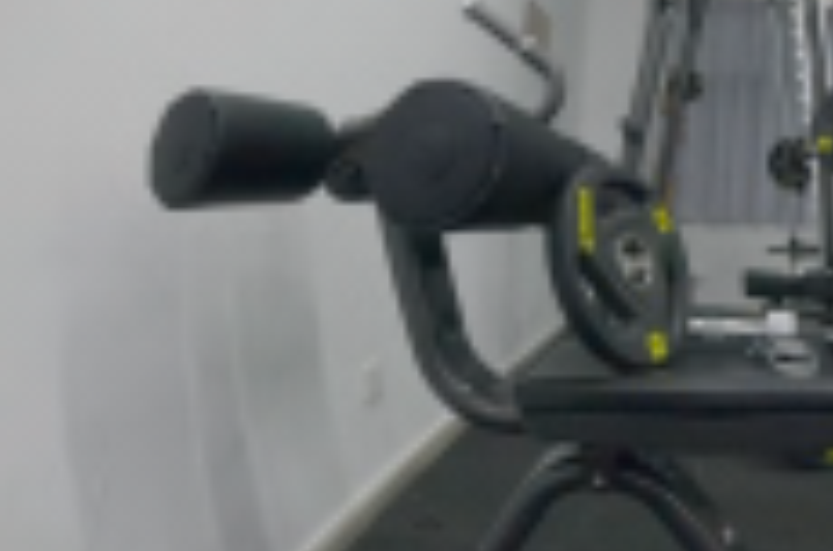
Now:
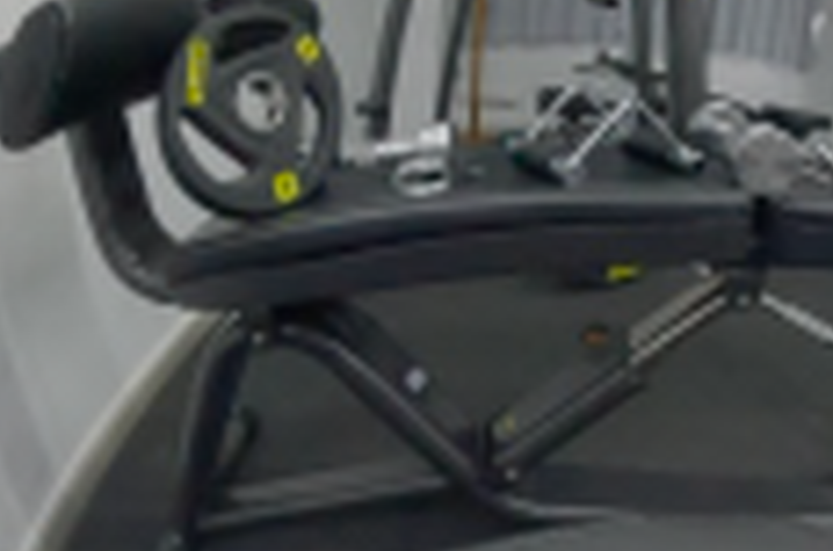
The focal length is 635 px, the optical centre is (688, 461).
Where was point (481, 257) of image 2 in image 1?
out of view
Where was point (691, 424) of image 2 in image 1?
out of view
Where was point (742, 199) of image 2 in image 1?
out of view
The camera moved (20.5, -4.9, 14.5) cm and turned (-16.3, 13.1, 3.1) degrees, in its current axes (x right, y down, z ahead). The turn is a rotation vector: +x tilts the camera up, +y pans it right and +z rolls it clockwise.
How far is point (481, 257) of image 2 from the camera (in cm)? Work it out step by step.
In image 1: out of view, so can't triangulate
Estimated depth ≈ 54.9 cm
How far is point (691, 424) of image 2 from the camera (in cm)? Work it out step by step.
In image 1: out of view, so can't triangulate
Estimated depth ≈ 135.3 cm
